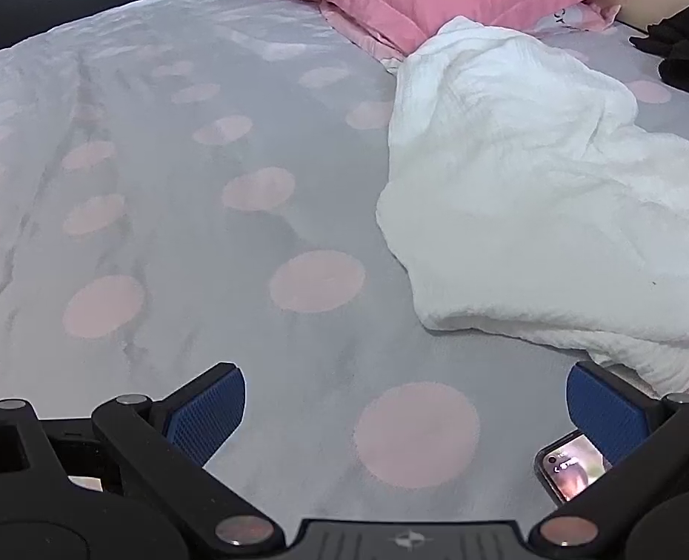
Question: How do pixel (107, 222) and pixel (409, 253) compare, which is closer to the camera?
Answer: pixel (409, 253)

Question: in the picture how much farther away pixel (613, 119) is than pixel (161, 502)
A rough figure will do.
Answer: 436 mm

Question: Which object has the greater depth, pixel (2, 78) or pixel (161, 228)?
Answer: pixel (2, 78)

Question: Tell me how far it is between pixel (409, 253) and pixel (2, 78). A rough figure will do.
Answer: 1071 mm

